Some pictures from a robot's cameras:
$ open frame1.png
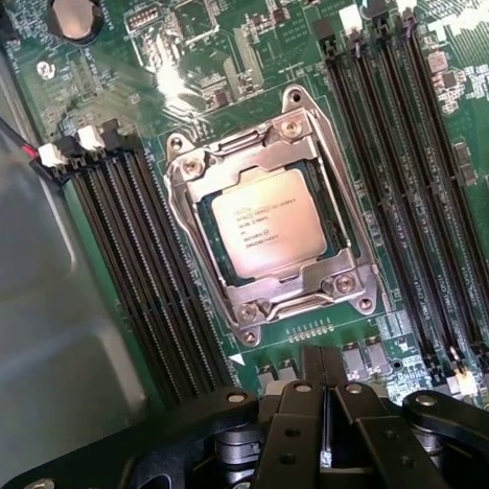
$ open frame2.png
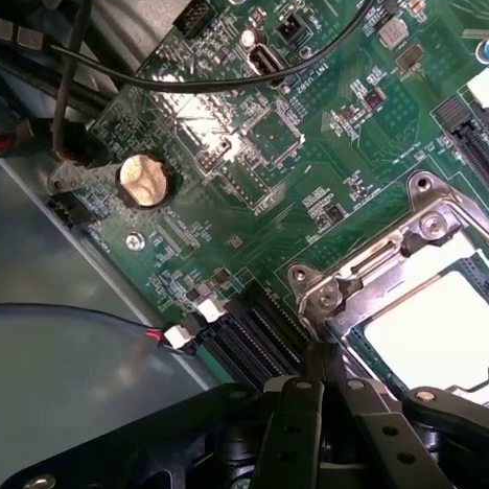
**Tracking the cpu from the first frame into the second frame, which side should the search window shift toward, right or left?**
right

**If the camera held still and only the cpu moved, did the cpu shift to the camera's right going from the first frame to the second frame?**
yes

